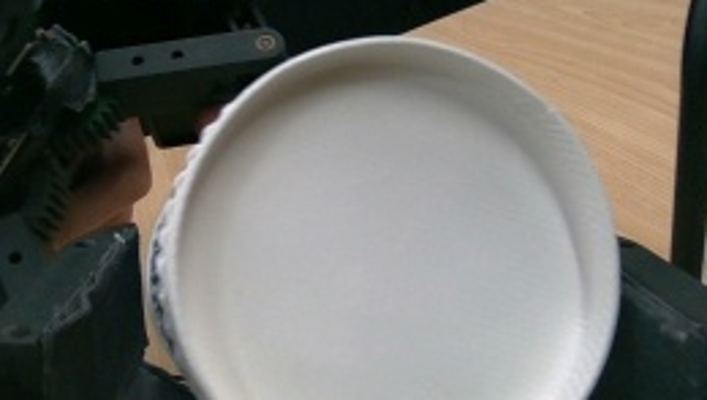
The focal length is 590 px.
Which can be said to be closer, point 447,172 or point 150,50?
point 447,172

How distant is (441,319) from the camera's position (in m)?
0.08

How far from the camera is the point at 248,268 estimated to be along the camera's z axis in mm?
75

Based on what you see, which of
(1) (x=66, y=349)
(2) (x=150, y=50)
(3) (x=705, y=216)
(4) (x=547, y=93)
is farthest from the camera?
(4) (x=547, y=93)

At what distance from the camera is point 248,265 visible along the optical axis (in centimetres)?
7.5

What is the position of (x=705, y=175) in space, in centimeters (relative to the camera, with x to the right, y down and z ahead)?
(7.1, -0.5, 12.7)

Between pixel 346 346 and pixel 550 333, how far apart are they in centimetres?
2.7

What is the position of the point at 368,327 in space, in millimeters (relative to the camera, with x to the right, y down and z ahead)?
(2, 17, 77)

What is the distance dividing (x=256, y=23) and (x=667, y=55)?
295 millimetres

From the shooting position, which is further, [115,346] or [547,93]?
[547,93]

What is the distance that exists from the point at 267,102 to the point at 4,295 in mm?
99

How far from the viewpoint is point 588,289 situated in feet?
0.27

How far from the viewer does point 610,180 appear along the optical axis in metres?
0.28

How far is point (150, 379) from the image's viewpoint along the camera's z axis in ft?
0.42

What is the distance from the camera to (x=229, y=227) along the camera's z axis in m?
0.07

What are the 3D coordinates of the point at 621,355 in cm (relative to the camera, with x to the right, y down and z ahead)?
(3.6, 2.1, 8.3)

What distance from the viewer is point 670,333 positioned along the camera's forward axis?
75mm

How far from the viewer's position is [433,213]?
0.08 metres

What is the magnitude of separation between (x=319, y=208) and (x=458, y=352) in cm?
2.6

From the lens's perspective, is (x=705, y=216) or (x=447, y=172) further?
(x=705, y=216)

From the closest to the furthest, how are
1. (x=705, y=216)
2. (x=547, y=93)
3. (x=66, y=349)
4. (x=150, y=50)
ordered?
(x=66, y=349), (x=705, y=216), (x=150, y=50), (x=547, y=93)

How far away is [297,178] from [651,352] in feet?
0.16

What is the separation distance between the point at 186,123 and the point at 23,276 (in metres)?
0.06
